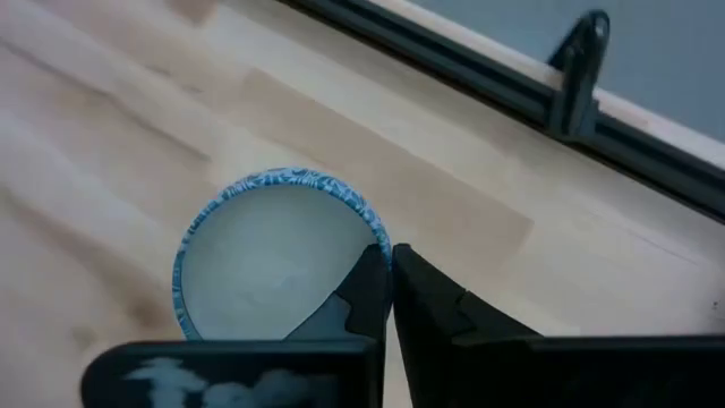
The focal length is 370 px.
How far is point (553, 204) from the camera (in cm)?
23.1
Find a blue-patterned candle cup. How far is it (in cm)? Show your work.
Location: (275, 241)
Opposite edges: (177, 317), (356, 192)
Size in the image = sqrt((356 - 177)^2 + (317 - 192)^2) = 218 px
Real size: about 5.8 cm
Distance = focal length * real size / size in the image = 370 * 5.8 / 218 = 9.8 cm
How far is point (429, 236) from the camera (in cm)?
23.7
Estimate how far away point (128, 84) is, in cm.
28.2
